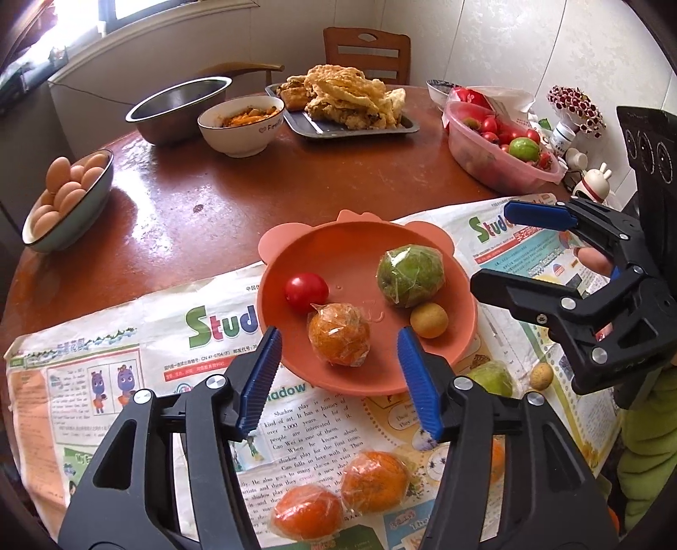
Any idea how wide the cherry tomato at (306, 289) is?
(A) 4.5 cm
(B) 6.9 cm
(C) 2.9 cm
Answer: (C) 2.9 cm
Quick one: the cherry tomato at (306, 289) or the orange plate, which is farther out from the camera?
(A) the cherry tomato
(B) the orange plate
Answer: (B) the orange plate
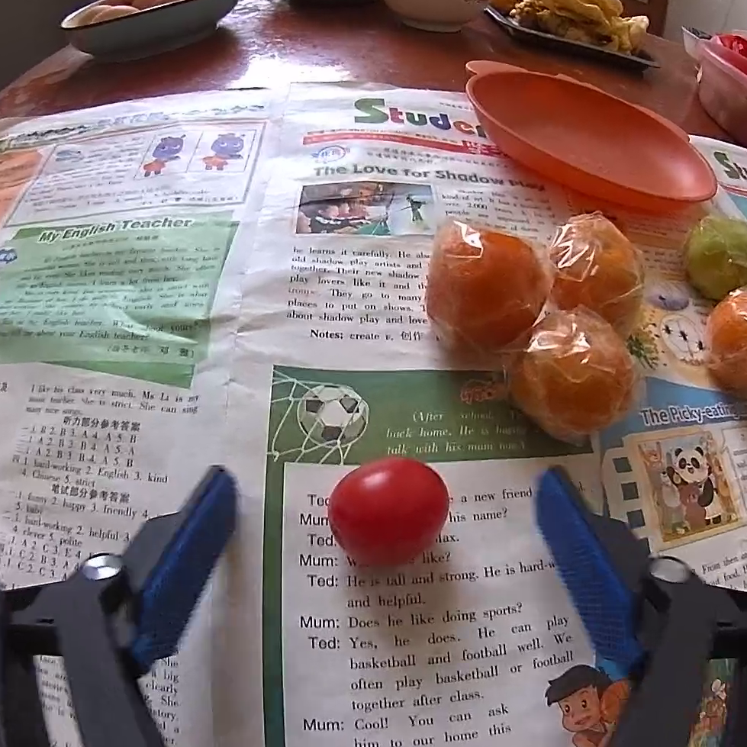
Quick one: the orange bowl or the plate at (610, 57), which is farther out from the camera?
(A) the orange bowl
(B) the plate
Answer: (B) the plate
